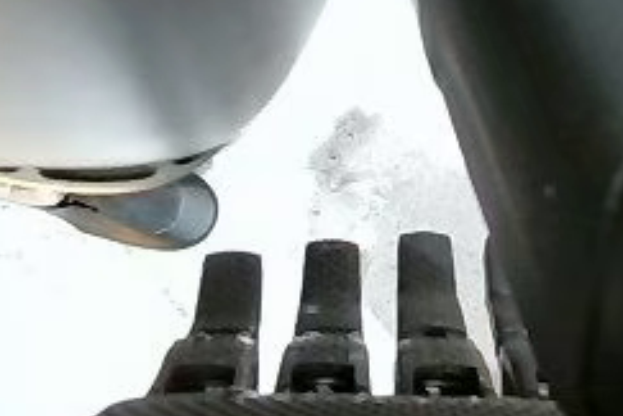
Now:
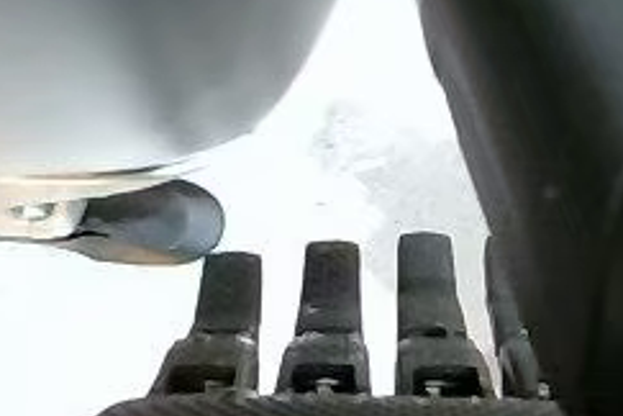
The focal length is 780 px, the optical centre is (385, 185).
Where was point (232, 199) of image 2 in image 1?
[223, 192]
